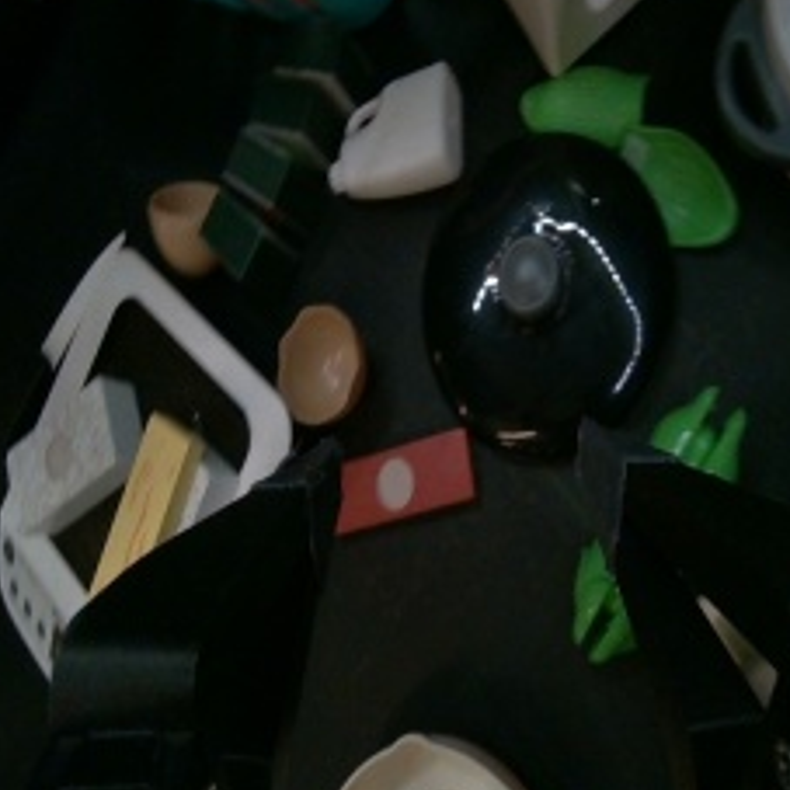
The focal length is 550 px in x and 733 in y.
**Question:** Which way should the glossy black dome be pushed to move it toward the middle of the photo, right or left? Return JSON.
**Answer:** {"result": "left"}

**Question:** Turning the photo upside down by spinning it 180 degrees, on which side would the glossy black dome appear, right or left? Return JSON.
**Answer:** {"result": "left"}

